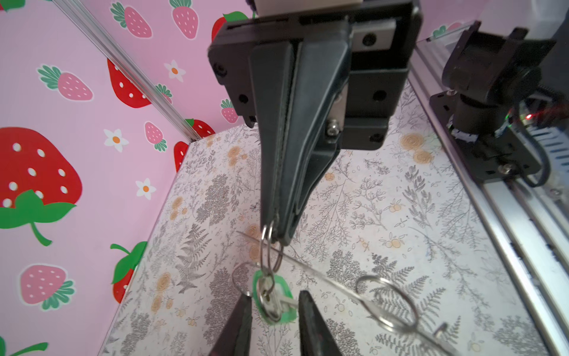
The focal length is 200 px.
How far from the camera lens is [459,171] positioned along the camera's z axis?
1.041 ft

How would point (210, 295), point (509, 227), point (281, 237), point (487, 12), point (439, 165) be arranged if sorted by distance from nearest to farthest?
point (281, 237)
point (509, 227)
point (439, 165)
point (210, 295)
point (487, 12)

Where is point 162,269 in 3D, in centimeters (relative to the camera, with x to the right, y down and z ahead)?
(-27.2, 18.3, 47.8)

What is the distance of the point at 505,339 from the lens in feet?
0.70

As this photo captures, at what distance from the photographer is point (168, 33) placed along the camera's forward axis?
54.2 centimetres

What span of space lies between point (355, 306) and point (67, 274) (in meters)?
0.58

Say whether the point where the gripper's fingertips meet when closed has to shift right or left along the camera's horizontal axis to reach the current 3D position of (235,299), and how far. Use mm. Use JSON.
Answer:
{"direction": "left", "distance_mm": 73}

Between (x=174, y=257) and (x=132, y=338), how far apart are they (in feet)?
0.53

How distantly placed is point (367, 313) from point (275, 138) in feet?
0.96

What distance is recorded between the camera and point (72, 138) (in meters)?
0.48

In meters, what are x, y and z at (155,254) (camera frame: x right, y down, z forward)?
(-0.312, 0.162, 0.517)

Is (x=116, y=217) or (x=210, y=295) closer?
(x=210, y=295)

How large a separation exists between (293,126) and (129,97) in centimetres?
74.8

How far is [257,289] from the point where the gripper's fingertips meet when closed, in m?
0.01

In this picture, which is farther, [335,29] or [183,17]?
[183,17]

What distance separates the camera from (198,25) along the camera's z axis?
0.52m

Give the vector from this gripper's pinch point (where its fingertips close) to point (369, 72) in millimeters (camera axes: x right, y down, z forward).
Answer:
(47, -104, 4)

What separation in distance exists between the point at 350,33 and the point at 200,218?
0.51 m

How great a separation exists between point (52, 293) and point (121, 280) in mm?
126

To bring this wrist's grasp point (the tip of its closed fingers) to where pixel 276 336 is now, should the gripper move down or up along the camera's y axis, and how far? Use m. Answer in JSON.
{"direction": "down", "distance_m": 0.162}

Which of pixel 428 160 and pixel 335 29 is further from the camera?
pixel 428 160

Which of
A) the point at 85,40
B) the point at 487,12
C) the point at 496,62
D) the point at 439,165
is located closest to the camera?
the point at 496,62

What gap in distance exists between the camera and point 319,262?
13.15 inches

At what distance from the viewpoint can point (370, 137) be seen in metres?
0.12

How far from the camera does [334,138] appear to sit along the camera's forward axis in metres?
0.12

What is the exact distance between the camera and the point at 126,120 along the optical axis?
59.8cm

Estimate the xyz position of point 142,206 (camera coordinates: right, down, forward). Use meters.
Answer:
(-0.399, 0.053, 0.596)
